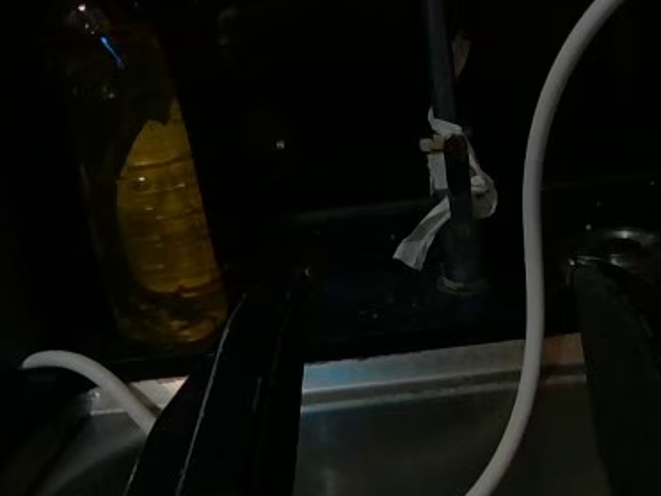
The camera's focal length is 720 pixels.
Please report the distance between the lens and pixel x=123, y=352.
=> Roughly 49.0 cm
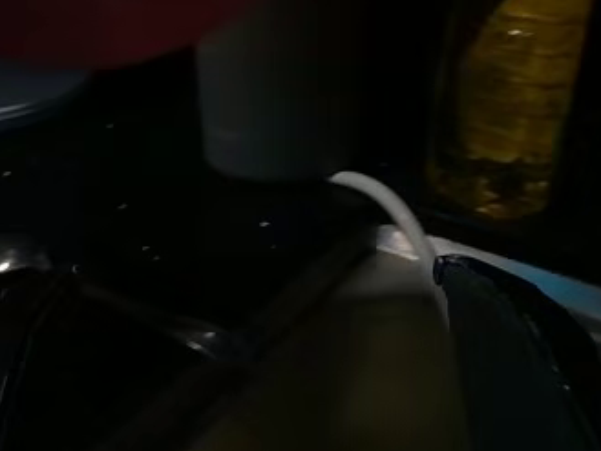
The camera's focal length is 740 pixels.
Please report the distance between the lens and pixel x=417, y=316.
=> Roughly 44.6 cm
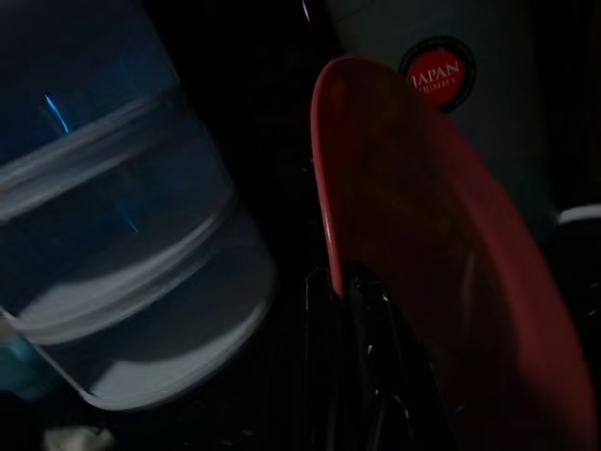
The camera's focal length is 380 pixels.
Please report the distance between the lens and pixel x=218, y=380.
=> Roughly 32.8 cm
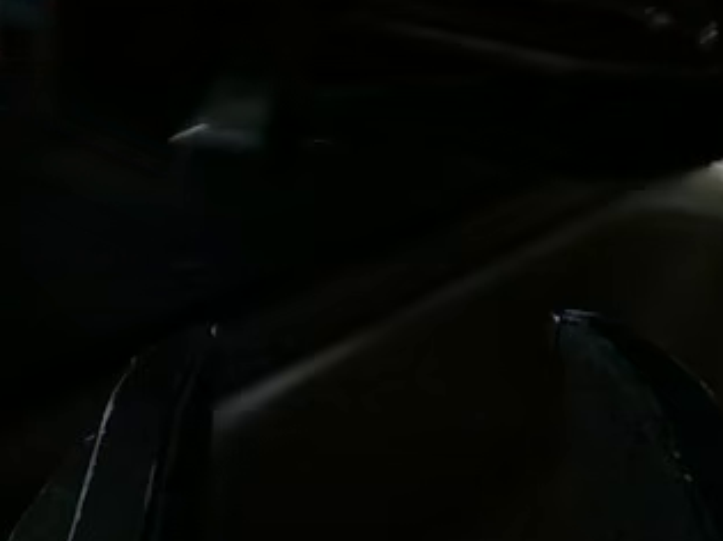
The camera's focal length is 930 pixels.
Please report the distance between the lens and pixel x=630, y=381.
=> Roughly 9.2 cm
